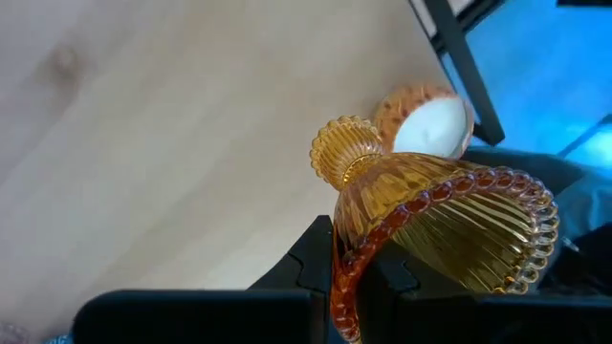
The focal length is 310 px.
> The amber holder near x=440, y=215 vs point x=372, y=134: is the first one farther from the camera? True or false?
false
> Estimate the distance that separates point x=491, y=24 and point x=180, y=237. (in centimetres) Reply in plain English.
The direct distance between point x=491, y=24 and point x=180, y=237 works out to 154.5 centimetres.
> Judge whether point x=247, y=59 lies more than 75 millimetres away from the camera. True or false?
true
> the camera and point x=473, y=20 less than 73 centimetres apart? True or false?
true
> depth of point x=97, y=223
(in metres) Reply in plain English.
The depth of point x=97, y=223 is 0.194 metres.
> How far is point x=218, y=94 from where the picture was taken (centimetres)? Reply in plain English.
Point x=218, y=94 has a depth from the camera of 17.6 centimetres.
